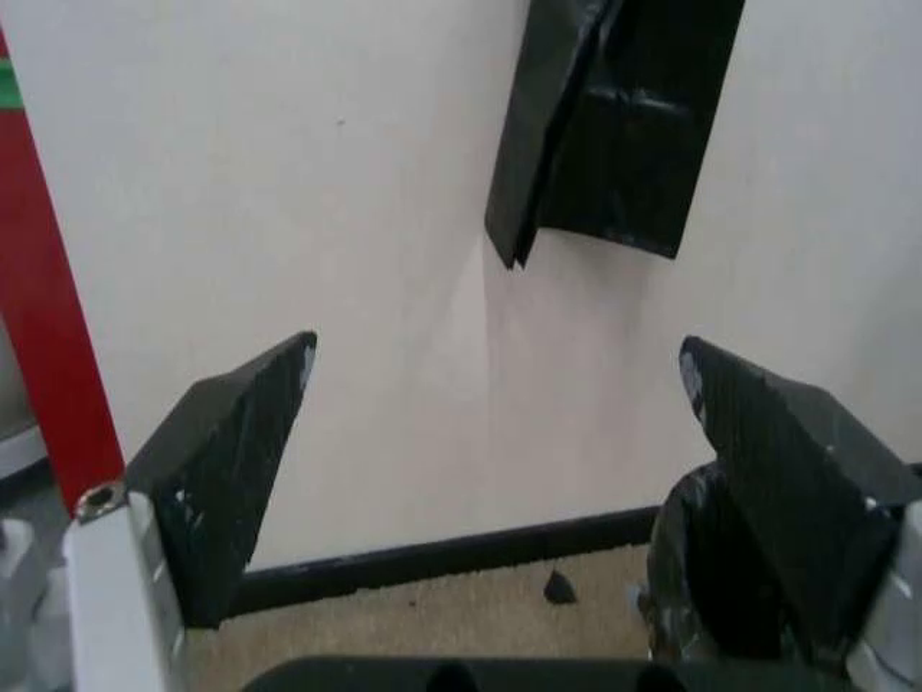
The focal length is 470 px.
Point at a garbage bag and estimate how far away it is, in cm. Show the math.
Pixel: (620, 78)
Edge pixels: (509, 108), (703, 151)
Size in the image = √((703 - 509)² + (151 - 108)²) = 199 px
True size ≈ 20.3 cm
Distance = focal length × true size / size in the image = 470 × 20.3 / 199 = 47.9 cm
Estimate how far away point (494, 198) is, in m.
0.512
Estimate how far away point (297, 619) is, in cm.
64.4
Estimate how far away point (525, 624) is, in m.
0.642
